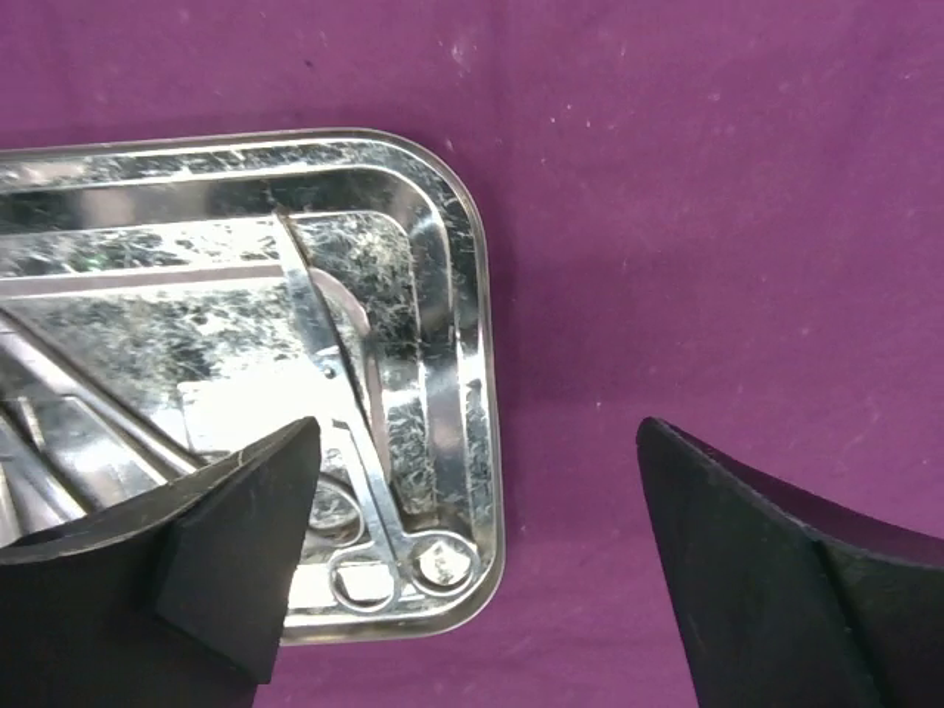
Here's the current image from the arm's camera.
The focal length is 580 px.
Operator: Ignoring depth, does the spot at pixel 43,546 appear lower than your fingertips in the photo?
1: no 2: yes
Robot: 2
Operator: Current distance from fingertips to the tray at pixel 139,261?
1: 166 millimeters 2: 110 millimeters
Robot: 2
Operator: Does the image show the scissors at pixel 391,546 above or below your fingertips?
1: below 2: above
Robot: 1
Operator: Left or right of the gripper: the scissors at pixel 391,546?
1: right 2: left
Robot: 2
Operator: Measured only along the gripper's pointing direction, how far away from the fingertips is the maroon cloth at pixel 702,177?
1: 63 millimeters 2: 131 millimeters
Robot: 1
